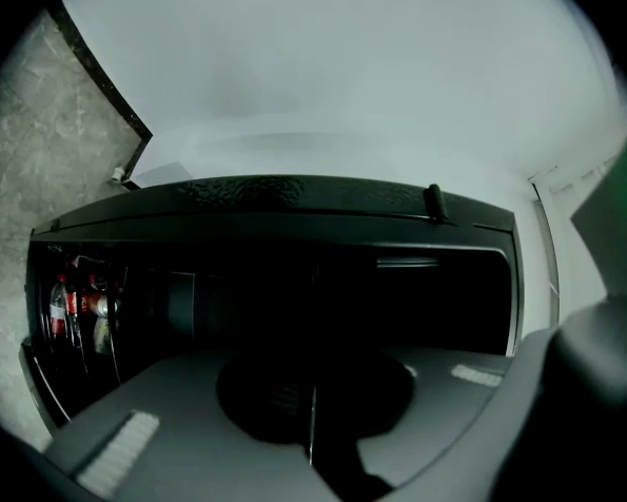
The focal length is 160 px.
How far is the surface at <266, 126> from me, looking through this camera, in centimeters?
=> The depth is 51.0 cm.
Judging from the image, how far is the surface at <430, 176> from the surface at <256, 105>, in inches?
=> Approximately 29.4 in.
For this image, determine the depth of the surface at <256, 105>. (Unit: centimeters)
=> That's 45.9 cm.
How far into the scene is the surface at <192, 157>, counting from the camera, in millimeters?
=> I'd estimate 502 mm.
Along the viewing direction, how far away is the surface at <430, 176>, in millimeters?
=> 530 mm or so.
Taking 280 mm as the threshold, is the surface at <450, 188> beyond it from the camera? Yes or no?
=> yes
